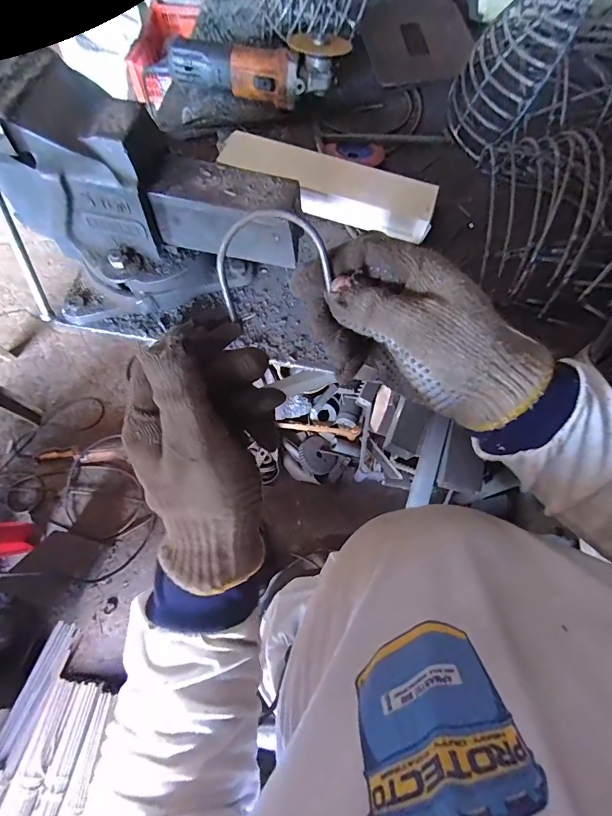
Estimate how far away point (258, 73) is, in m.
0.600
